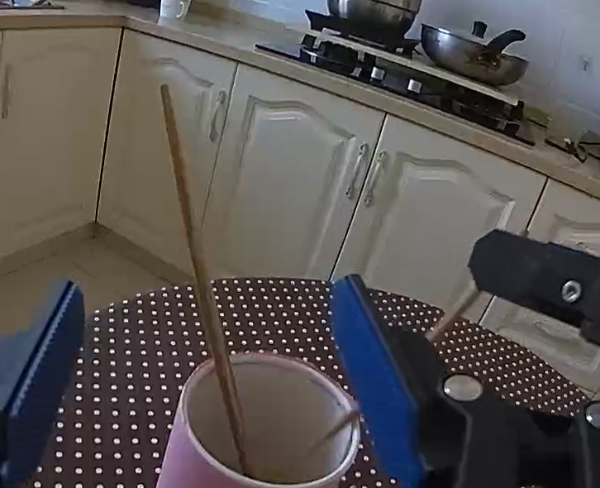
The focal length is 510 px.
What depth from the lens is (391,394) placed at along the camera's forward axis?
0.299 feet

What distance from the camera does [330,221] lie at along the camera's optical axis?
50.19 inches

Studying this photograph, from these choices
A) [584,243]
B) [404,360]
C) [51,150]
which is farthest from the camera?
[51,150]

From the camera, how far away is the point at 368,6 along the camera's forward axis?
1.248 metres

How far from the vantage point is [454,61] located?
119.4cm

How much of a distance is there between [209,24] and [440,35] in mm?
726

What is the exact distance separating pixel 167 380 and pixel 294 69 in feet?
3.208

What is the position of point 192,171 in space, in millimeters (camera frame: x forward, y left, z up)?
(1373, 296, 199)

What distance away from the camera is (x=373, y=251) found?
4.146ft

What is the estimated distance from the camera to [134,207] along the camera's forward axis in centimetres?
149.8

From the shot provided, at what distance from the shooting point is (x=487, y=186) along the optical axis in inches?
43.59

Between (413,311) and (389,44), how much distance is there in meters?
1.007

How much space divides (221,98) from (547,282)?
122.8cm

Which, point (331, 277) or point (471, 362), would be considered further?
point (331, 277)

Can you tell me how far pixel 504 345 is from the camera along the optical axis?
521 millimetres

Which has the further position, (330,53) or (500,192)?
(330,53)

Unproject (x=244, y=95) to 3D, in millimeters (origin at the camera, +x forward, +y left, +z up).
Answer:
(1244, 138, 376)
